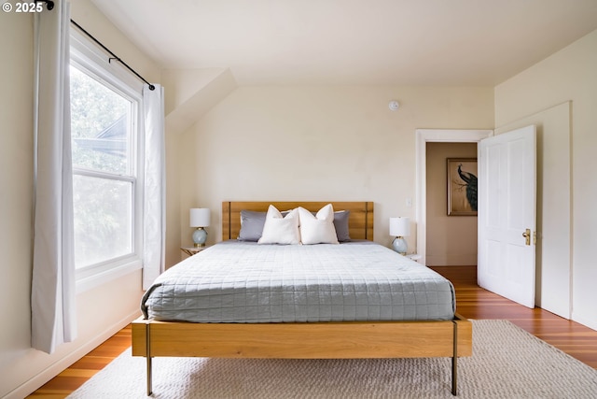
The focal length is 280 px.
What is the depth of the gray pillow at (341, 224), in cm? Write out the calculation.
Edges: (341, 210), (342, 242)
Real size: about 37.0 cm
Size in the image = sqrt((342 - 341)^2 + (242 - 210)^2) = 32 px
Depth = focal length * real size / size in the image = 280 * 37.0 / 32 = 323.8 cm
